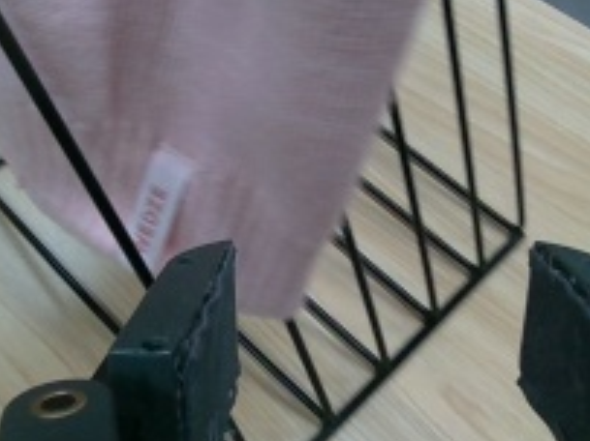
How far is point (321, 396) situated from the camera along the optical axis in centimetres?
22.0

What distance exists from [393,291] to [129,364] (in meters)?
0.201

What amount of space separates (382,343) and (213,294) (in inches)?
6.07

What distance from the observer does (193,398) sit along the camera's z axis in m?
0.073

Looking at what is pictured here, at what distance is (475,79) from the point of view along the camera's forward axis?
33.9cm

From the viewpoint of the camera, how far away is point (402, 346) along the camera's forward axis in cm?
24.7

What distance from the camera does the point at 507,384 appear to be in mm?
242

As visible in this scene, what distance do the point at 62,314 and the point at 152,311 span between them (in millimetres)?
188

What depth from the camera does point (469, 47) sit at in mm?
353

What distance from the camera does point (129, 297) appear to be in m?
0.257

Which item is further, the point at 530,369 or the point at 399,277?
the point at 399,277

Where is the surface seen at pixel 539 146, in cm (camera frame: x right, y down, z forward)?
(12.3, -3.7, 31.4)

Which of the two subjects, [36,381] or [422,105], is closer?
[36,381]

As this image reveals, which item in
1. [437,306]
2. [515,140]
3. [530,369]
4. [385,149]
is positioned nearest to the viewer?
[530,369]

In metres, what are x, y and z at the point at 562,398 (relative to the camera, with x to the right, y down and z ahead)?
(0.038, 0.025, 0.087)

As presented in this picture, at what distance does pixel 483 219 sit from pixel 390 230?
1.78 inches

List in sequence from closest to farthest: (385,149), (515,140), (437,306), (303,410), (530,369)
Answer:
(530,369), (303,410), (437,306), (515,140), (385,149)

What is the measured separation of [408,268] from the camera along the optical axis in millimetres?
269

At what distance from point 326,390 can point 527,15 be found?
0.858ft

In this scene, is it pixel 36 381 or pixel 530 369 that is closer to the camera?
pixel 530 369

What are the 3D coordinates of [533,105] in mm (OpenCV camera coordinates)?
(126, -61, 330)

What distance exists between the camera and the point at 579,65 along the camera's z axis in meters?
0.350
